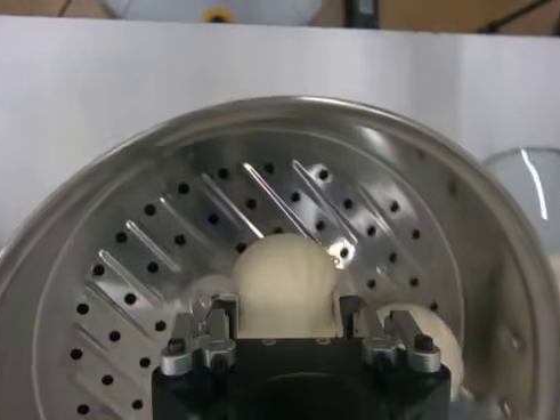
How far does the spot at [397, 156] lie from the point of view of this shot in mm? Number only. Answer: 235
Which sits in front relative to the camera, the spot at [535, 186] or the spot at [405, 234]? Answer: spot at [405, 234]
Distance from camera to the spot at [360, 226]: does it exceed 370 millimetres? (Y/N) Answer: N
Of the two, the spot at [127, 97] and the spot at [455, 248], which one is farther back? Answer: spot at [127, 97]
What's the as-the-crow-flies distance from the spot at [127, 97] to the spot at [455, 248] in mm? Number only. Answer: 304
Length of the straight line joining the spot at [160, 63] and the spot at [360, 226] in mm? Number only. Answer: 243
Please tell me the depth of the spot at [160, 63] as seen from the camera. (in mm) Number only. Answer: 349
